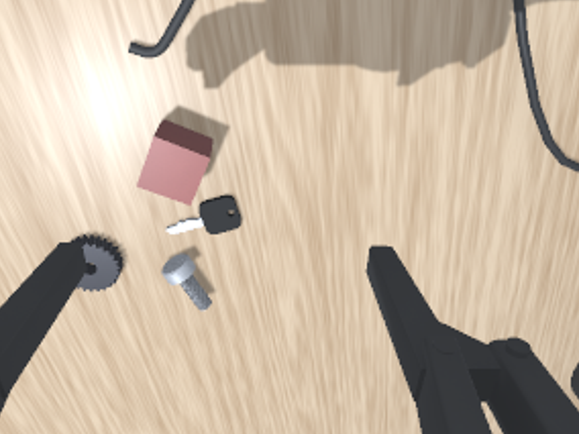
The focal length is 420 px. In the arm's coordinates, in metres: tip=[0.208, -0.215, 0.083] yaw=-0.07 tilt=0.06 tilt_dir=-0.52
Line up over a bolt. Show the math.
Bolt: at (180, 272)
Going straight down, the gripper lands at: (231, 133)
Offset right in the image: about -0.032 m
Offset up in the image: about -0.076 m
Image right, in the arm's axes = (cos(yaw), sin(yaw)) = (cos(-0.07), sin(-0.07)) = (0.998, -0.070)
Image up, in the arm's axes = (-sin(yaw), cos(yaw)) = (0.070, 0.998)
Move = offset right * image right + offset up * image up = -0.032 * (0.998, -0.070) + (-0.076) * (0.070, 0.998) = (-0.037, -0.074) m
Goal = tip + move = (0.208, -0.215) + (-0.037, -0.074) = (0.171, -0.289) m
Length of the move = sqrt((-0.037)^2 + (-0.074)^2) = 0.083 m
Already lined up (within 0.02 m)? 0.083 >= 0.02, so no
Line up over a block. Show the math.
Block: at (176, 161)
Going straight down, the gripper lands at: (231, 133)
Offset right in the image: about -0.027 m
Offset up in the image: about -0.004 m
Image right, in the arm's axes = (cos(yaw), sin(yaw)) = (cos(-0.07), sin(-0.07)) = (0.998, -0.070)
Image up, in the arm's axes = (-sin(yaw), cos(yaw)) = (0.070, 0.998)
Move = offset right * image right + offset up * image up = -0.027 * (0.998, -0.070) + (-0.004) * (0.070, 0.998) = (-0.027, -0.002) m
Goal = tip + move = (0.208, -0.215) + (-0.027, -0.002) = (0.181, -0.217) m
Length of the move = sqrt((-0.027)^2 + (-0.002)^2) = 0.027 m
Already lined up (within 0.02 m)? 0.027 >= 0.02, so no
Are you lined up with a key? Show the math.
Key: at (213, 217)
Going straight down, the gripper lands at: (231, 133)
Offset right in the image: about -0.012 m
Offset up in the image: about -0.048 m
Image right, in the arm's axes = (cos(yaw), sin(yaw)) = (cos(-0.07), sin(-0.07)) = (0.998, -0.070)
Image up, in the arm's axes = (-sin(yaw), cos(yaw)) = (0.070, 0.998)
Move = offset right * image right + offset up * image up = -0.012 * (0.998, -0.070) + (-0.048) * (0.070, 0.998) = (-0.015, -0.047) m
Goal = tip + move = (0.208, -0.215) + (-0.015, -0.047) = (0.193, -0.262) m
Length of the move = sqrt((-0.015)^2 + (-0.047)^2) = 0.049 m
Lined up (within 0.02 m)? 0.049 >= 0.02, so no
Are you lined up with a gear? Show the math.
Gear: at (104, 261)
Going straight down, the gripper lands at: (231, 133)
Offset right in the image: about -0.077 m
Offset up in the image: about -0.075 m
Image right, in the arm's axes = (cos(yaw), sin(yaw)) = (cos(-0.07), sin(-0.07)) = (0.998, -0.070)
Image up, in the arm's axes = (-sin(yaw), cos(yaw)) = (0.070, 0.998)
Move = offset right * image right + offset up * image up = -0.077 * (0.998, -0.070) + (-0.075) * (0.070, 0.998) = (-0.082, -0.069) m
Goal = tip + move = (0.208, -0.215) + (-0.082, -0.069) = (0.126, -0.284) m
Length of the move = sqrt((-0.082)^2 + (-0.069)^2) = 0.107 m
Lined up (within 0.02 m)? 0.107 >= 0.02, so no
